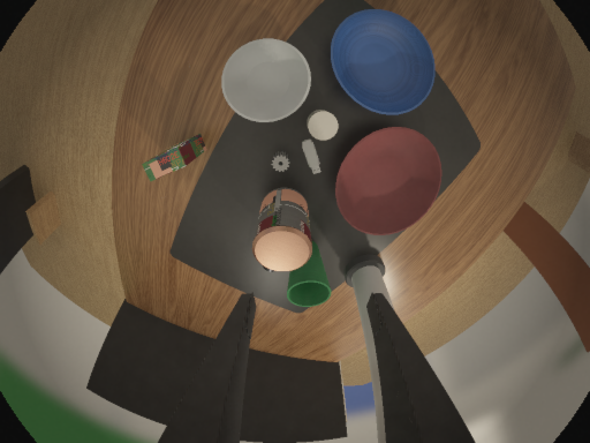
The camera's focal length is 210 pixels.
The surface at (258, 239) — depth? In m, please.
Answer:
approximately 0.241 meters
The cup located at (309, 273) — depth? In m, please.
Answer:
approximately 0.302 meters
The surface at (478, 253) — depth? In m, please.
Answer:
approximately 0.428 meters
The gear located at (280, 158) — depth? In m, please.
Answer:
approximately 0.274 meters
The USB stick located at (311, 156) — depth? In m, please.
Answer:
approximately 0.286 meters
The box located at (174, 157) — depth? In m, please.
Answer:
approximately 0.218 meters
